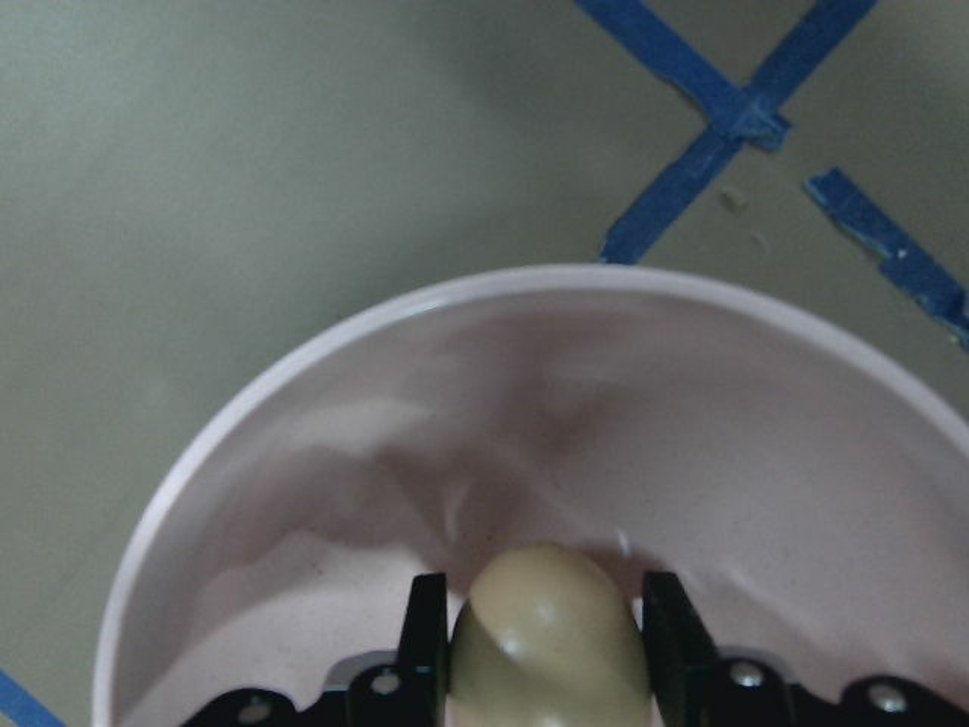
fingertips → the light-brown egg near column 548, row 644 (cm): 2.9
